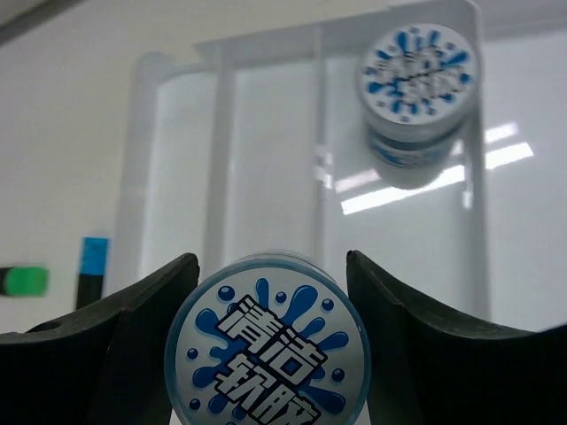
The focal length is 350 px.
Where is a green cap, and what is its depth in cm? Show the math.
Location: (22, 281)
Opposite edges: (26, 267), (26, 296)
Size in pixels = 296 - 267 = 29 px
Actual size ≈ 2.6 cm
Distance from the camera = focal length × actual size / size in pixels = 350 × 2.6 / 29 = 31.4 cm
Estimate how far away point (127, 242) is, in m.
0.31
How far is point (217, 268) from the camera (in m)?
0.28
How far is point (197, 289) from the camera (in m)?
0.09
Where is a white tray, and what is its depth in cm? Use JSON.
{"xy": [249, 159], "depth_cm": 28.3}
